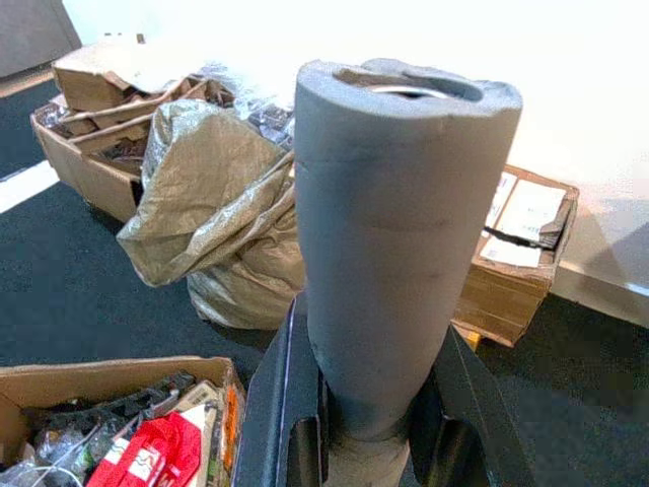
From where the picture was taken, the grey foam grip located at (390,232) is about 2.4 inches away.
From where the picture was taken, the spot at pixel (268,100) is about 37.5 inches away.
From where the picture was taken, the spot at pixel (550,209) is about 33.0 inches away.
